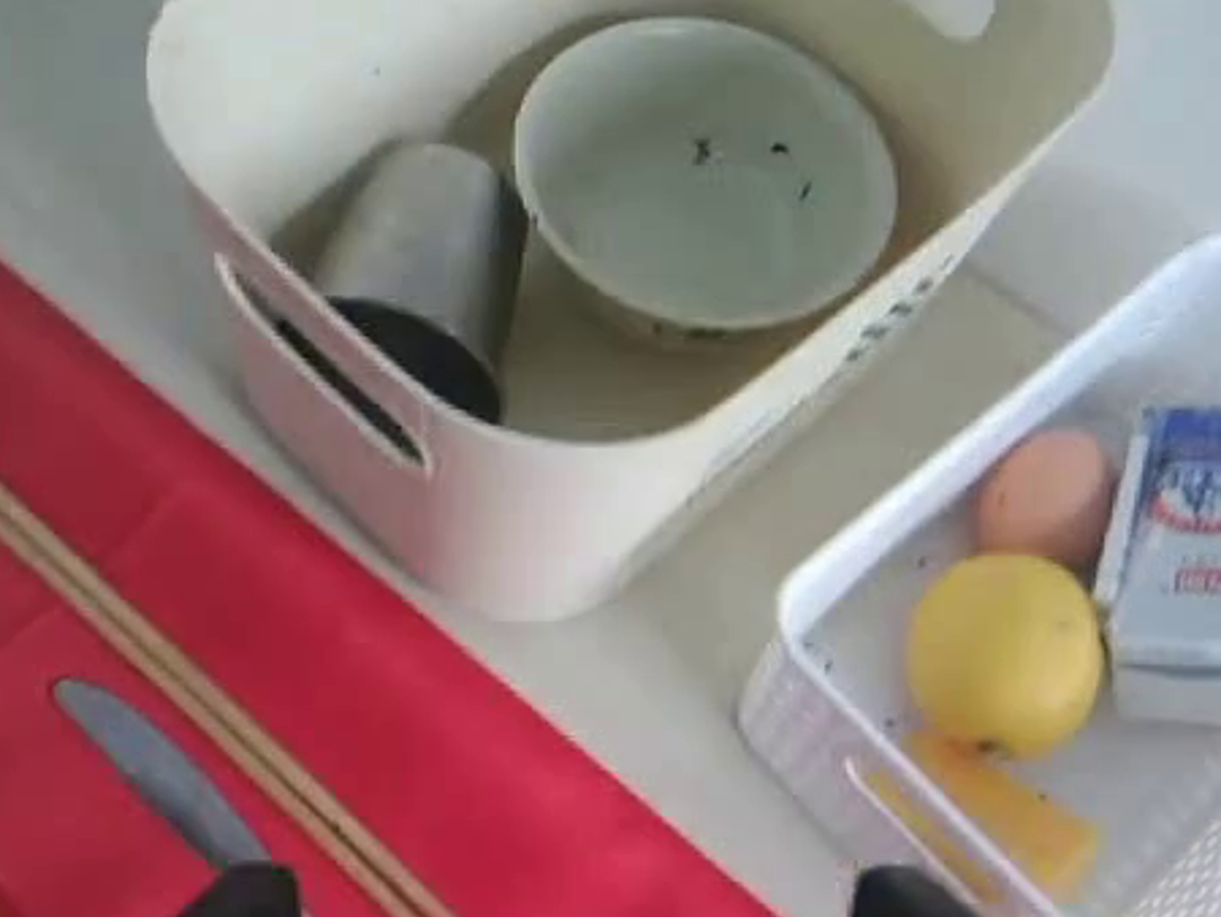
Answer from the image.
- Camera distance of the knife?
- 39.4 centimeters
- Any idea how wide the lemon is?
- 5.6 centimeters
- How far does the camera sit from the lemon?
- 38.5 centimeters
